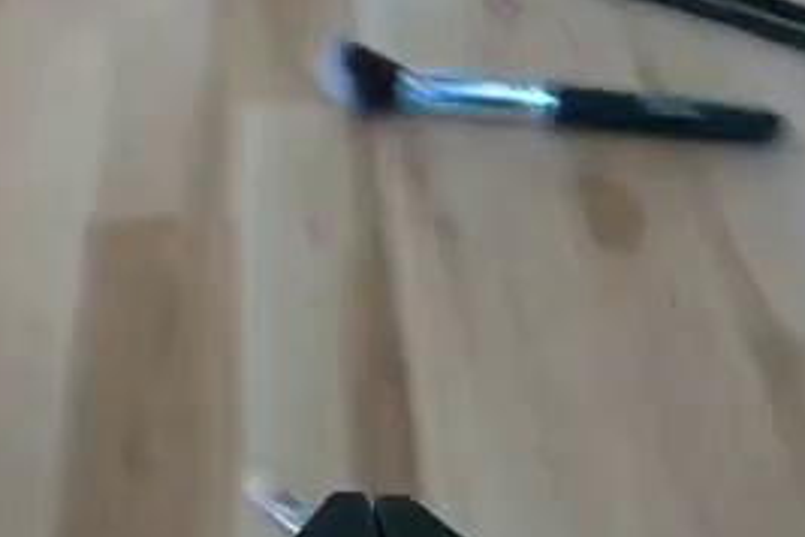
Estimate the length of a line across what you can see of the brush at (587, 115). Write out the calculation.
Physical span ~ 13.9 cm
Opposite edges: (317, 71), (760, 144)
Span in pixels = sqrt((760 - 317)**2 + (144 - 71)**2) = 449 px
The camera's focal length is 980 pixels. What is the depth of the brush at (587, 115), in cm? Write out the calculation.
Distance = focal length * physical span / span in pixels = 980 * 13.9 / 449 = 30.3 cm
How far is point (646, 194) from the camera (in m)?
0.284
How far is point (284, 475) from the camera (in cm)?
23.3
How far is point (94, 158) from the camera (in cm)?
30.2
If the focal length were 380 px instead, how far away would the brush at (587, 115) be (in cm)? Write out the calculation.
Distance = focal length * physical span / span in pixels = 380 * 13.9 / 449 = 11.8 cm
